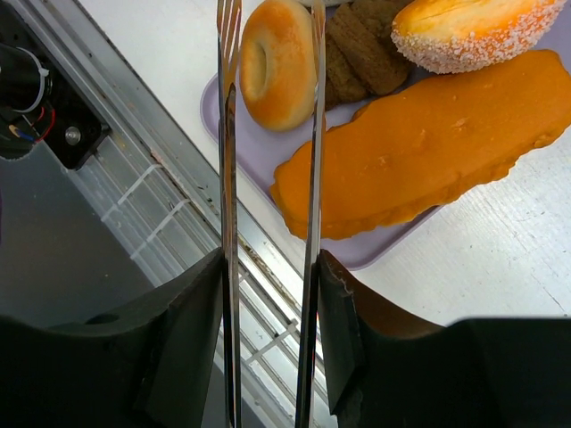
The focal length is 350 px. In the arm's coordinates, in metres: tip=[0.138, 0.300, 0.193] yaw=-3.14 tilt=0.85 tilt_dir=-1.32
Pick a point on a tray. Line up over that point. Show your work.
Tray: pixel (262, 149)
Going straight down, the gripper lands at: (322, 229)
Offset right in the picture ≈ -0.064 m
Offset up in the picture ≈ 0.069 m
Picture right, in the arm's axes = (cos(yaw), sin(yaw)) = (cos(-3.14), sin(-3.14)) = (-1.000, -0.002)
Picture up, in the arm's axes = (-sin(yaw), cos(yaw)) = (0.002, -1.000)
Move = offset right · picture right + offset up · picture up = -0.064 · (-1.000, -0.002) + 0.069 · (0.002, -1.000) = (0.064, -0.069) m
New position = tip + move = (0.138, 0.300) + (0.064, -0.069) = (0.202, 0.231) m
Distance to move = √(0.064² + (-0.069)²) = 0.094 m
Already lined up (within 0.02 m)? 0.094 ≥ 0.02, so no
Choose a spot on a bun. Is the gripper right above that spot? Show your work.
Bun: pixel (447, 36)
Going straight down, the gripper lands at: (322, 229)
Offset right in the picture ≈ 0.078 m
Offset up in the picture ≈ 0.117 m
Picture right, in the arm's axes = (cos(yaw), sin(yaw)) = (cos(-3.14), sin(-3.14)) = (-1.000, -0.002)
Picture up, in the arm's axes = (-sin(yaw), cos(yaw)) = (0.002, -1.000)
Move = offset right · picture right + offset up · picture up = 0.078 · (-1.000, -0.002) + 0.117 · (0.002, -1.000) = (-0.078, -0.117) m
New position = tip + move = (0.138, 0.300) + (-0.078, -0.117) = (0.060, 0.183) m
Distance to move = √((-0.078)² + (-0.117)²) = 0.141 m
Lined up (within 0.02 m)? 0.141 ≥ 0.02, so no
